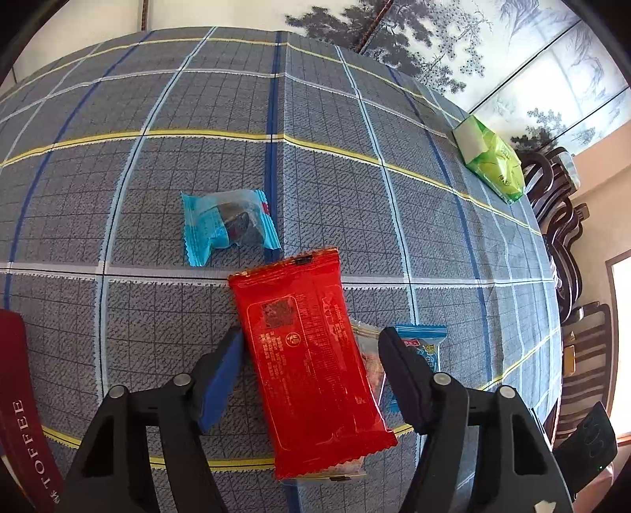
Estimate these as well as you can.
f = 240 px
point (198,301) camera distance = 120 mm
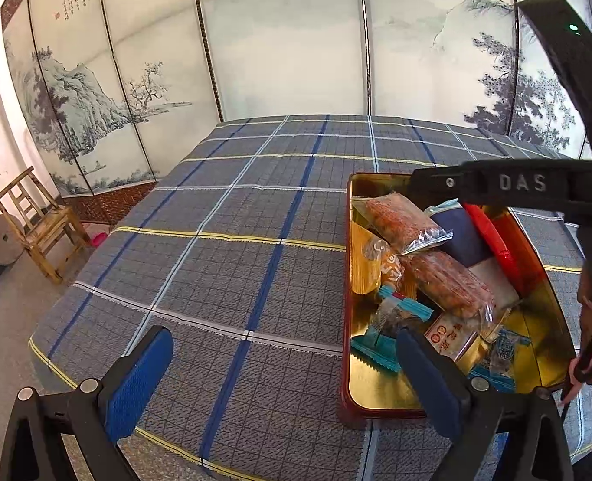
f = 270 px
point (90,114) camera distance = 906 mm
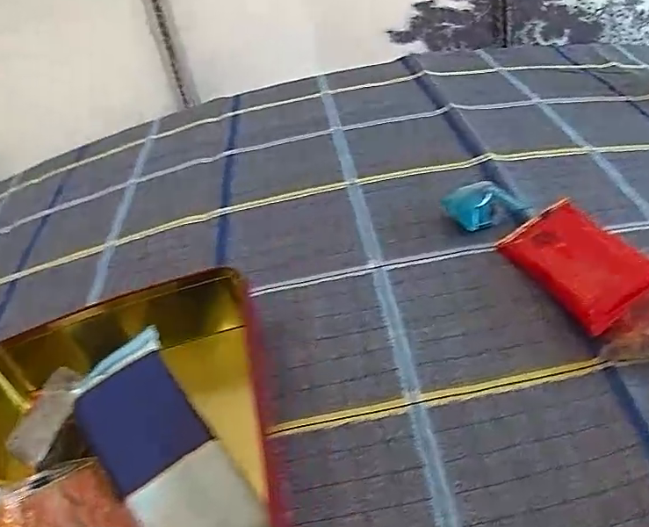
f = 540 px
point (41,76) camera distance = 734 mm
